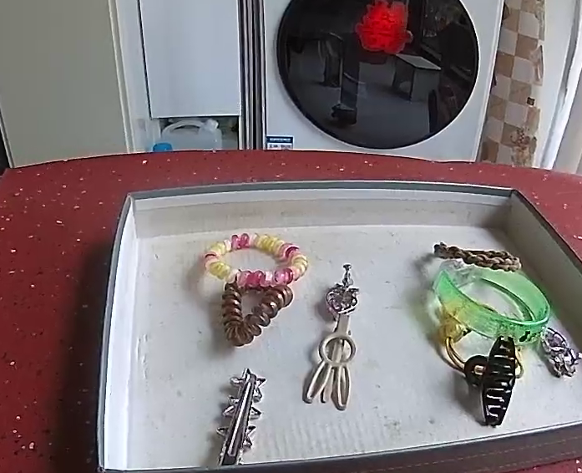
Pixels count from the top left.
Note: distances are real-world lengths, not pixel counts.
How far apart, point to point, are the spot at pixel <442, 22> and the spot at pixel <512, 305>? 41.4 inches.
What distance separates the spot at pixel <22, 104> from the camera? 35.4 inches.
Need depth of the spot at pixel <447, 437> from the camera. 8.9 inches.
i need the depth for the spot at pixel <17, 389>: 9.3 inches.
